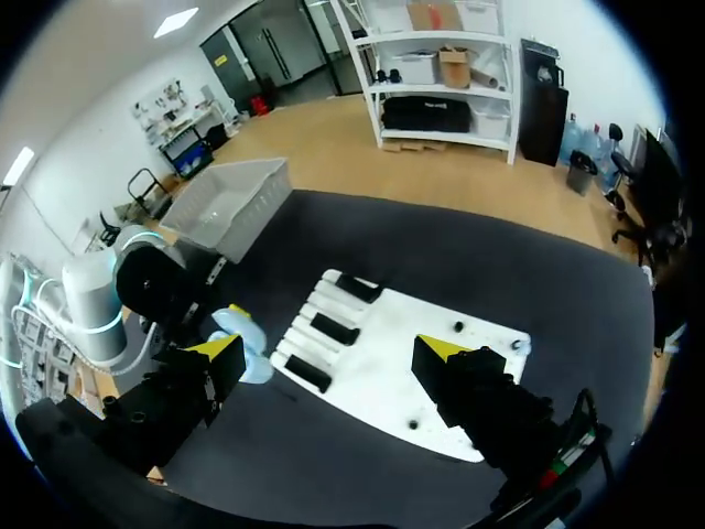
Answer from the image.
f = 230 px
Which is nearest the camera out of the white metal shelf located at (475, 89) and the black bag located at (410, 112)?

the white metal shelf

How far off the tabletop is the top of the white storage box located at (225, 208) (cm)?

7.9 centimetres

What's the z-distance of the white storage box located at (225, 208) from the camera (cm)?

56.6 centimetres

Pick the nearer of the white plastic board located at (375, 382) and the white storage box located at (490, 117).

the white plastic board

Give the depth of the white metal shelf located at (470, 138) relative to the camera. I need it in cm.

138.8 centimetres

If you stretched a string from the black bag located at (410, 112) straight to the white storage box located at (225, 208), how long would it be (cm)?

163.2 centimetres

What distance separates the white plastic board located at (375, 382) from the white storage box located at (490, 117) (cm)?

182.7 centimetres

